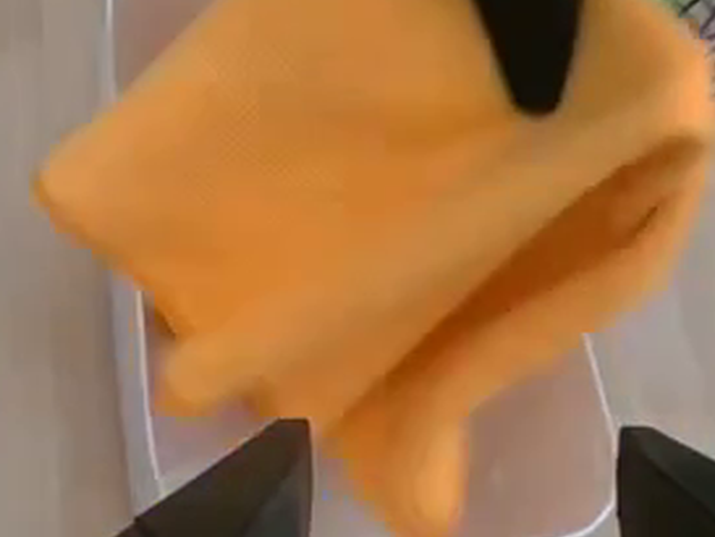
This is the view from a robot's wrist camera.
line length the spot at pixel (95,313) to the spot at pixel (229,286) (centimetres) = 8.2
the spot at pixel (333,142) to the spot at pixel (567,491) straight line (centimetres) = 12.9
line length the spot at pixel (221,182) to the spot at pixel (276,48) (centimetres) = 3.7
the spot at pixel (221,182) depth (centimetres) = 22.1
distance camera to the spot at pixel (276,48) (centimetres) = 20.6
the spot at pixel (333,142) depth (centimetres) = 21.2
viewer distance to the spot at pixel (388,77) (centimetres) = 20.2
